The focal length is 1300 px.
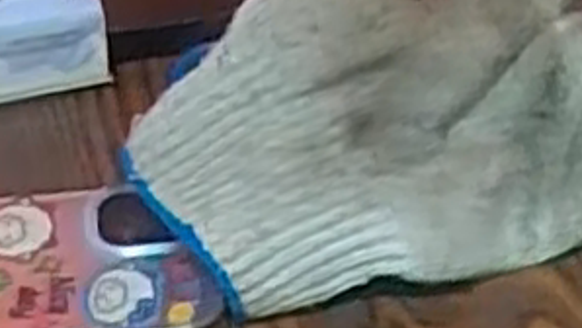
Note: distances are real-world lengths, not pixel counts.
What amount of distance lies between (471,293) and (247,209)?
66mm

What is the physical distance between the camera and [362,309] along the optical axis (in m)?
0.351

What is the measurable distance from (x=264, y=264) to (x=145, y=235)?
4.3 centimetres

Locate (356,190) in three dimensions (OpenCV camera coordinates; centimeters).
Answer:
(1.7, 0.7, 33.8)

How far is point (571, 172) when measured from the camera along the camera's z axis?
0.362 m

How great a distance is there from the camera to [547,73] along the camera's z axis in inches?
14.41

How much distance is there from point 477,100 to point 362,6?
44 mm

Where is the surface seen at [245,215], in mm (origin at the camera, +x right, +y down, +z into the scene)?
(-12, 13, 335)

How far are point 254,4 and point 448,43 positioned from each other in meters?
0.054

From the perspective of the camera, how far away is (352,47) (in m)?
0.342

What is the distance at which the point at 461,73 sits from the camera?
357 mm

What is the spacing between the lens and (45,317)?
339 mm

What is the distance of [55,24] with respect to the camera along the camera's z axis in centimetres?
42.8

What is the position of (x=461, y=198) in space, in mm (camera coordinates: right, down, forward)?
(45, 9, 348)

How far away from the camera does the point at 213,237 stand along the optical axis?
333 mm

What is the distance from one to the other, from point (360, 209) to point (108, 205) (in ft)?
0.258

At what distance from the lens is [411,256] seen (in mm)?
340

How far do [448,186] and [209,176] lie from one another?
0.063 meters
